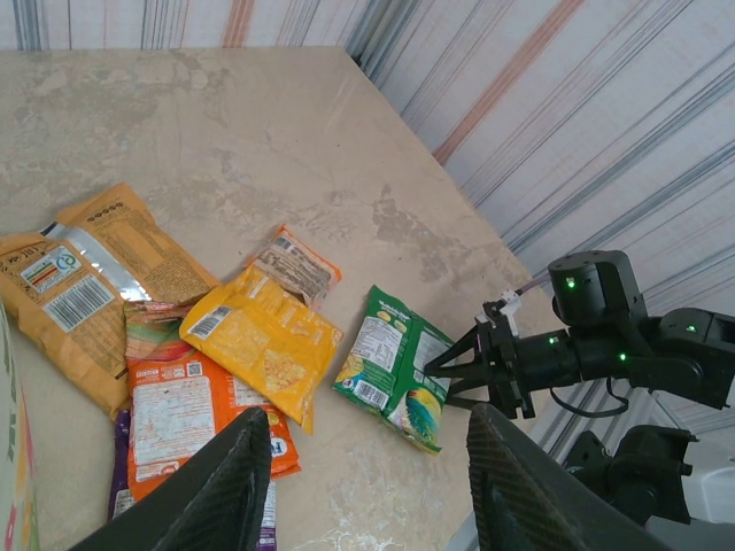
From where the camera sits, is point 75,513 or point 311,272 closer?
point 75,513

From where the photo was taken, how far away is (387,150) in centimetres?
73.9

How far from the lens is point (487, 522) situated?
0.087 m

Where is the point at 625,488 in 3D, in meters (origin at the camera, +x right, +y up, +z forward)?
(0.269, -0.221, 0.454)

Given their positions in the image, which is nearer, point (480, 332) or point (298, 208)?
point (480, 332)

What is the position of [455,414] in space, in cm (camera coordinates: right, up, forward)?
(10.8, -16.7, 52.3)

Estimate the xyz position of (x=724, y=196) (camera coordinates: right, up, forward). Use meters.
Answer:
(0.486, 0.102, 0.596)

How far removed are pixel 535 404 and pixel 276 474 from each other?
380mm

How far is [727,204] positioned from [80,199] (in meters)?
0.790

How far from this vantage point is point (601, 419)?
2.116ft

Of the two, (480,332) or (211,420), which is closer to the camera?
(211,420)

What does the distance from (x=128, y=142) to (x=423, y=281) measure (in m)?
0.401

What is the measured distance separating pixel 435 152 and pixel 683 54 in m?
0.404

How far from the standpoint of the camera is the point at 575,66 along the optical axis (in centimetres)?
66.0

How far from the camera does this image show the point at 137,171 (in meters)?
0.491

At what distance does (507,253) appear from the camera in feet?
2.458

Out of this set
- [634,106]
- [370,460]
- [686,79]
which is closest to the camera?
[370,460]

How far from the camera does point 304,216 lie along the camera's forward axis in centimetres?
57.5

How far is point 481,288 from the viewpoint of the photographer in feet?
2.197

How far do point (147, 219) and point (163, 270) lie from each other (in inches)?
2.12

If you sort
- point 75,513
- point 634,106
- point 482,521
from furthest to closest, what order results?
point 634,106
point 75,513
point 482,521

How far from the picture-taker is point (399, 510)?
43.3 cm

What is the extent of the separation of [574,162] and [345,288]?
1.439 feet
